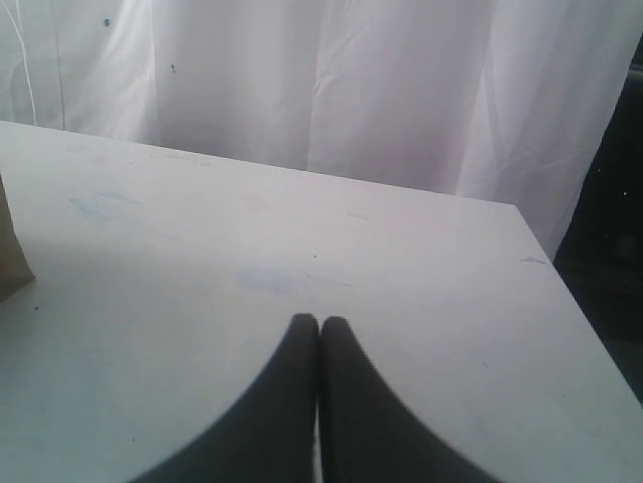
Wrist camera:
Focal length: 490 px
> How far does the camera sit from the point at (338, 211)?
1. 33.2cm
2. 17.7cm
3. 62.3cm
3. 62.3cm
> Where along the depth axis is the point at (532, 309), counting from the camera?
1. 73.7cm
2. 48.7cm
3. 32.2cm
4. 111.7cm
2. 48.7cm
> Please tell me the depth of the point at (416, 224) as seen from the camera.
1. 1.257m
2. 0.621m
2. 0.621m
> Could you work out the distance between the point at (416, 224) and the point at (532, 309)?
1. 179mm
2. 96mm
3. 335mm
1. 179mm
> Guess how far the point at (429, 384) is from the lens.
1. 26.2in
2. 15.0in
2. 15.0in
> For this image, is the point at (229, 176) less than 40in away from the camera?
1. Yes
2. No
1. Yes
